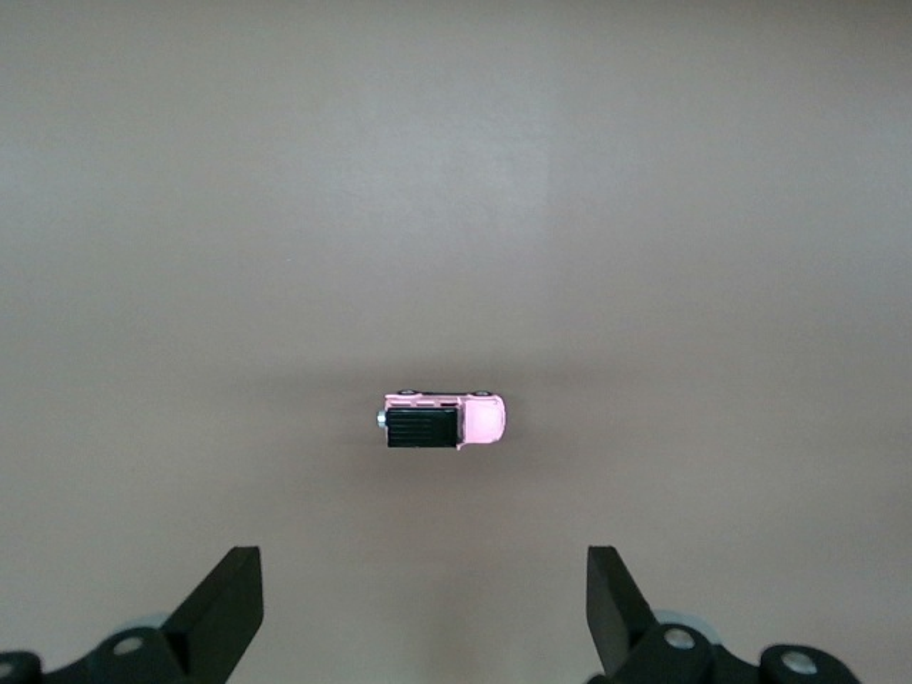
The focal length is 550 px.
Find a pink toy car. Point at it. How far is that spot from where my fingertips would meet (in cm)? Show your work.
Where the fingertips would meet: pixel (425, 557), depth ≈ 16.4 cm
Pink toy car: pixel (419, 419), depth ≈ 55.7 cm
Ahead = object depth − fingertip depth = 55.7 − 16.4 = 39.3 cm
Right of the fingertips ≈ -3.1 cm
Down from the fingertips ≈ 1.0 cm
Distance = √(ahead² + right² + down²) = √(39.3² + (-3.1)² + 1.0²) = 39.4 cm
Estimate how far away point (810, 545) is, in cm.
63.4
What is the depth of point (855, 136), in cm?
55.9
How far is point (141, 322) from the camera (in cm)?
58.3
